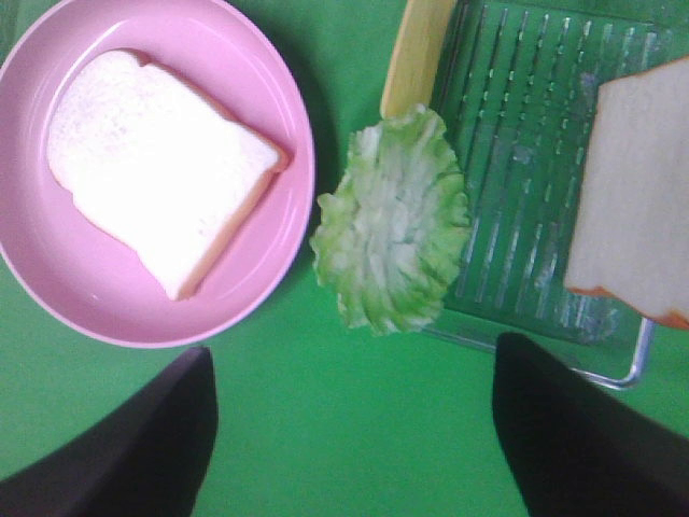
**Question:** what's the in-plane offset to the tray located at x=522, y=70 from the tool tip's line
(in mm) Roughly is fine. Tell me briefly.
**Answer:** 103 millimeters to the right and 52 millimeters up, roughly.

**Question:** Please state the horizontal and vertical adjustment that aligns the gripper's axis with the top bread slice located at x=156, y=164. (in mm) Roughly is fine. Answer in a sentence.
**Answer:** Adjust 106 millimeters to the left and 0 millimeters up.

**Question:** At what distance from the camera does the top bread slice located at x=156, y=164 appear (mm)? Roughly is fine. Tell me briefly.
**Answer:** 316 millimeters, roughly.

